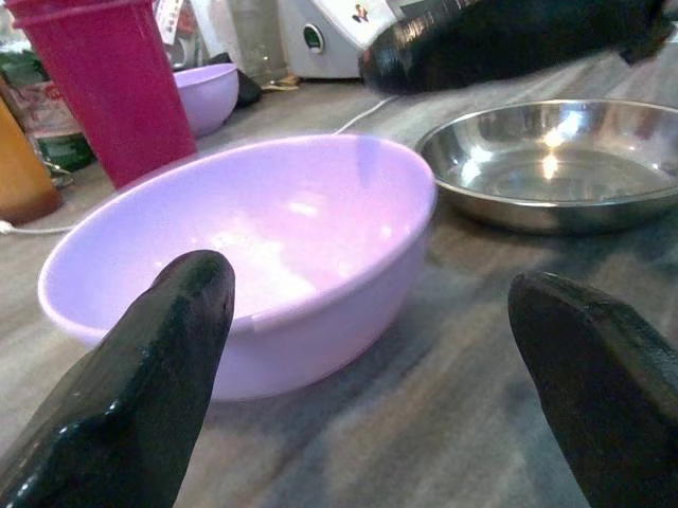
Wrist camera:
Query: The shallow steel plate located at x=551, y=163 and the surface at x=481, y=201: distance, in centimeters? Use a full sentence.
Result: distance from the shallow steel plate located at x=551, y=163 to the surface at x=481, y=201 is roughly 9.0 centimeters
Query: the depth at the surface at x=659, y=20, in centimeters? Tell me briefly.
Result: The surface at x=659, y=20 is at a depth of 12.7 centimeters.
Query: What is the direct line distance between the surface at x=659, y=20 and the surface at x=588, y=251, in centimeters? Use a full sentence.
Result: The real-world distance between the surface at x=659, y=20 and the surface at x=588, y=251 is approximately 10.3 centimeters.
